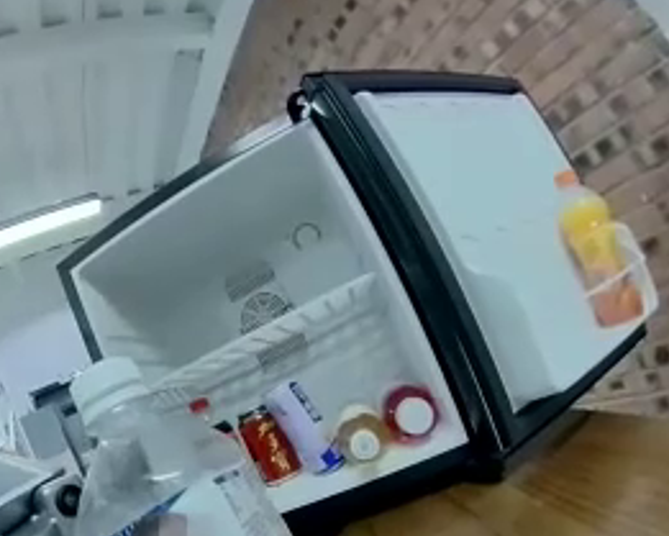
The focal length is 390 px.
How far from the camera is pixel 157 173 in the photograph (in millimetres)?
3089

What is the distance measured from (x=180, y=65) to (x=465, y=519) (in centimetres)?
269.9

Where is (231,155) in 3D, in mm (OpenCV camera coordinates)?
(-125, -148, 504)

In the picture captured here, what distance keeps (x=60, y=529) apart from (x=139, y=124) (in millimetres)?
2907

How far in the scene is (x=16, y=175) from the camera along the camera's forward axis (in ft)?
7.144

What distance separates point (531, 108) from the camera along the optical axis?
2.089ft

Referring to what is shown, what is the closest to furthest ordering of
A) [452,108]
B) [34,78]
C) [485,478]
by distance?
[485,478], [452,108], [34,78]

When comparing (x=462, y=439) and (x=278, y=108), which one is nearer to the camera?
(x=462, y=439)

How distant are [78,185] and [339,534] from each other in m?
3.119

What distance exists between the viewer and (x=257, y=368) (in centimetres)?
57.5

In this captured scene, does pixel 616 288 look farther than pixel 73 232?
No

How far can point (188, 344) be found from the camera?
65.0 cm

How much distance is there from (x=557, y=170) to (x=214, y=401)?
61.6 centimetres

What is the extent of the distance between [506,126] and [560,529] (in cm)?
52.3

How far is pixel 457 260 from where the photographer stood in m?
0.409

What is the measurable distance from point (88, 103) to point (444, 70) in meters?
2.047

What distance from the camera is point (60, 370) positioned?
3815 millimetres

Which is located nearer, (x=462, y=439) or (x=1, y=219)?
(x=462, y=439)

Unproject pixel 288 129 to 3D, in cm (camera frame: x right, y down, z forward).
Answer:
(-5.4, -17.5, 50.6)

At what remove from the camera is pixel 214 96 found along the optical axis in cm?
217.0

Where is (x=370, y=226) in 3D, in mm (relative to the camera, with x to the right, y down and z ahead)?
(40, -47, 462)

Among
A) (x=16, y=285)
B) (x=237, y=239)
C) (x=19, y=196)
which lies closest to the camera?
(x=237, y=239)

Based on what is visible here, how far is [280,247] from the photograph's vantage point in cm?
69.1
